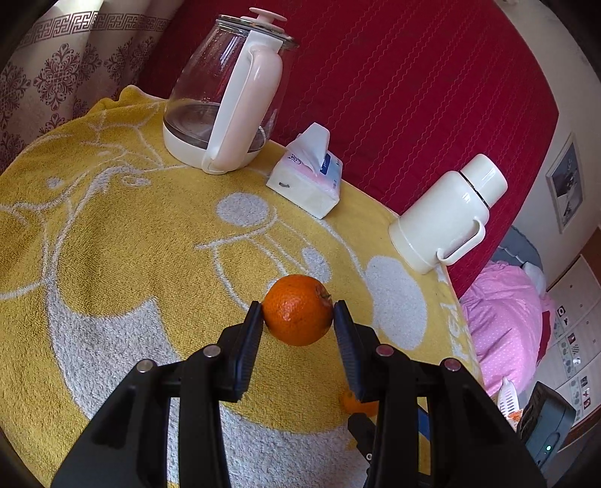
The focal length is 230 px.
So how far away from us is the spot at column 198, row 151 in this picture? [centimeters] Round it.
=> 23 cm
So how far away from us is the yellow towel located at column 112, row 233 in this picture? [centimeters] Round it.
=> 14 cm
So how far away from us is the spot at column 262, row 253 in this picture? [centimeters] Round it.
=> 21 cm
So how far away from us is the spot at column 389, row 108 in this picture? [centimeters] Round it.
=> 60 cm
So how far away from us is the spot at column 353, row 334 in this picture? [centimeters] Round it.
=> 9 cm
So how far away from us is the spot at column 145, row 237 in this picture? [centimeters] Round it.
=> 16 cm
